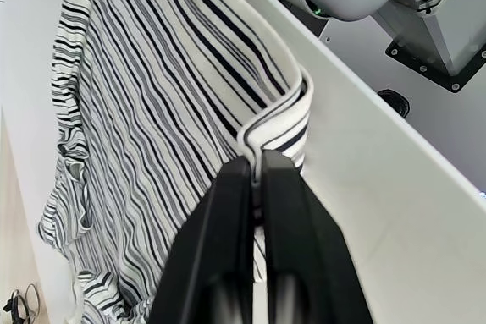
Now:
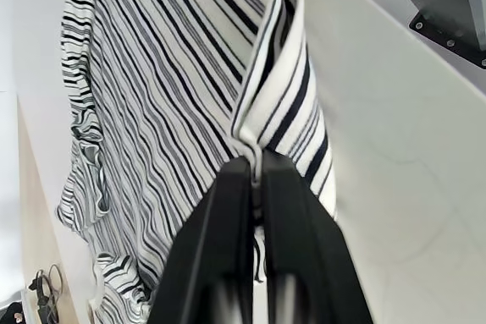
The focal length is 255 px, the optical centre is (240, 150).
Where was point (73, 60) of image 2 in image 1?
[63, 80]
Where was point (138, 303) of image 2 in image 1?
[118, 319]
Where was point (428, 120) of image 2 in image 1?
[368, 146]
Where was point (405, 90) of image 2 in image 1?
[352, 122]
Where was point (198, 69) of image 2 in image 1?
[185, 96]
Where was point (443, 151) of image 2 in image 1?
[380, 172]
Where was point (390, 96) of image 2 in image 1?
[341, 126]
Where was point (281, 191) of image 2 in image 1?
on the gripper
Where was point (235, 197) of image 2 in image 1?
on the gripper
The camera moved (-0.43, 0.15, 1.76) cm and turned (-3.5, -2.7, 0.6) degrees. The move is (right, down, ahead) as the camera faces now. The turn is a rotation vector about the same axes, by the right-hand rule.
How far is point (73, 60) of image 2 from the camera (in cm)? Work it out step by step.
Same point in image 1: (63, 80)
Lens distortion: small
Corrected for the turn = (63, 80) rotated by (3.5, 2.7, -0.6) degrees = (76, 67)
Parallax in y = 67 - 60 = 7 px, too small to triangulate
Estimated depth: about 27.9 cm
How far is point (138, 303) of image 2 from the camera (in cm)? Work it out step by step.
Same point in image 1: (118, 319)
Lens distortion: small
Corrected for the turn = (118, 319) rotated by (3.5, 2.7, -0.6) degrees = (138, 295)
Parallax in y = 295 - 303 = -8 px, too small to triangulate
Estimated depth: about 24.2 cm
